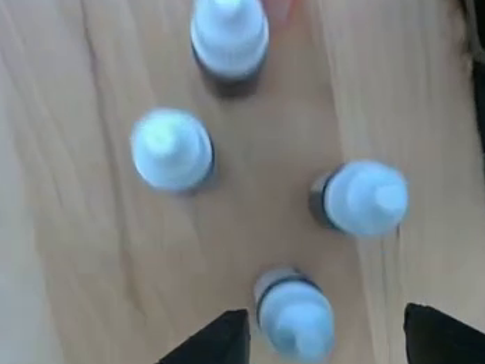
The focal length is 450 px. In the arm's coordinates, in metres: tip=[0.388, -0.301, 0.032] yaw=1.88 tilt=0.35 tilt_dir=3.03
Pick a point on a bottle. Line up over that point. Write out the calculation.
Bottle: pixel (230, 27)
Going straight down, the gripper lands at: (324, 318)
Error right in the picture ~ -0.022 m
Error up in the picture ~ 0.063 m
Picture right, in the arm's axes = (cos(yaw), sin(yaw)) = (cos(1.88), sin(1.88)) = (-0.304, 0.953)
Picture up, in the arm's axes = (-sin(yaw), cos(yaw)) = (-0.953, -0.304)
Move = error right * picture right + error up * picture up = -0.022 * (-0.304, 0.953) + 0.063 * (-0.953, -0.304) = (-0.053, -0.040) m
New position = tip + move = (0.388, -0.301) + (-0.053, -0.040) = (0.335, -0.341) m
Length of the move = sqrt((-0.053)**2 + (-0.040)**2) = 0.066 m
Lined up already (within 0.02 m)? 0.066 >= 0.02, so no
